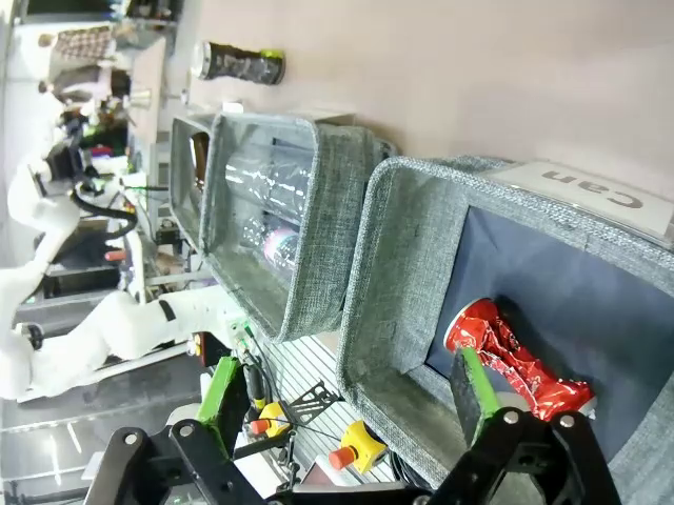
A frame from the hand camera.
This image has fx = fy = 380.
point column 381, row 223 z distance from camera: 29 centimetres
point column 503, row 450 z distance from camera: 8 centimetres
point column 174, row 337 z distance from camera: 86 centimetres
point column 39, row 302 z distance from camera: 397 centimetres
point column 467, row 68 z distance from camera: 29 centimetres
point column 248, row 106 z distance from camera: 61 centimetres
